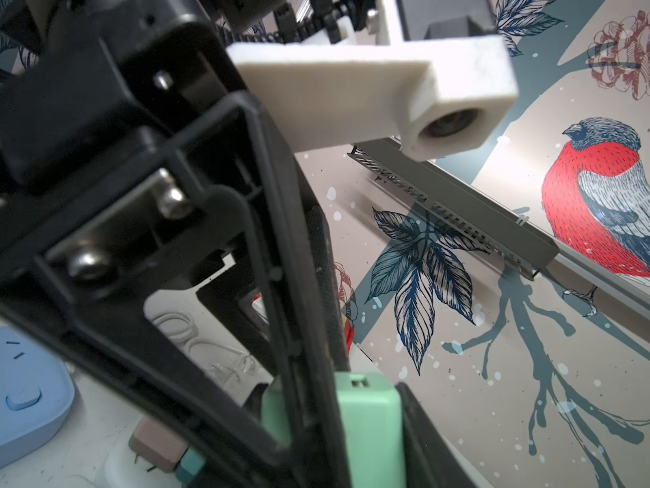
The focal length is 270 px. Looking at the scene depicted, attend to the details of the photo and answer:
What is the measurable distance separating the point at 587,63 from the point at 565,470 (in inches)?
29.35

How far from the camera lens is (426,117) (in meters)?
0.09

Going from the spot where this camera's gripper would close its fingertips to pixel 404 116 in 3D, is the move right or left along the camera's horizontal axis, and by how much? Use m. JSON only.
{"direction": "right", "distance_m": 0.026}

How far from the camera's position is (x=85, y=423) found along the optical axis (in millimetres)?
243

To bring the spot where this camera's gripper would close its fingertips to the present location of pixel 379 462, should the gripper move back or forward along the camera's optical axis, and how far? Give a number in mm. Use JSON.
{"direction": "back", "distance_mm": 22}

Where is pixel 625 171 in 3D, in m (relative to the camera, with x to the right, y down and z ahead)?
(0.567, -0.128, 0.499)

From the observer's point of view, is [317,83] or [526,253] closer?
[317,83]

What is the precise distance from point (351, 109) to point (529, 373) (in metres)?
0.67

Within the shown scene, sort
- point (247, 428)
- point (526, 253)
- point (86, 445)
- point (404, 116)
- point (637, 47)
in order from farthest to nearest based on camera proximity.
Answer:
point (637, 47), point (526, 253), point (86, 445), point (404, 116), point (247, 428)

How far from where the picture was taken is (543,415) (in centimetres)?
52.8

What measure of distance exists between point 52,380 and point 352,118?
0.30 m

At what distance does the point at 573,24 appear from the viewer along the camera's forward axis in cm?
54.7

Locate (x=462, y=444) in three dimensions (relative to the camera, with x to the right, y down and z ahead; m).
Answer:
(0.293, 0.399, 0.582)

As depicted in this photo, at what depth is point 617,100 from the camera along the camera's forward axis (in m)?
0.51

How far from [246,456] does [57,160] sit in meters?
0.07

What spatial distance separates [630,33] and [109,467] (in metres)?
0.97

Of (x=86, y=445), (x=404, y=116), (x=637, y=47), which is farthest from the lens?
(x=637, y=47)

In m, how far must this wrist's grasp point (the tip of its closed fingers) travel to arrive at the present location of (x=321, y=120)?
0.09

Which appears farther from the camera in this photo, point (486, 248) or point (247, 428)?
point (486, 248)

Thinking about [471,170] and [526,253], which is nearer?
[526,253]

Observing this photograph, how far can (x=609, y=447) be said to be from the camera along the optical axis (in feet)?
1.58

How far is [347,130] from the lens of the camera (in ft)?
0.34

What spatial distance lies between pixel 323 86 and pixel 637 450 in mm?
768

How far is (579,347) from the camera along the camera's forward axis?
20.15 inches

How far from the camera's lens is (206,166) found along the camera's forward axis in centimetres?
5.5

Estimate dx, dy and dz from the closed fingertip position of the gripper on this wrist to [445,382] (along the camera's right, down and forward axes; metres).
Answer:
(0.266, 0.238, 0.510)

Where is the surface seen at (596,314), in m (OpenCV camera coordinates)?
(0.512, 0.123, 0.504)
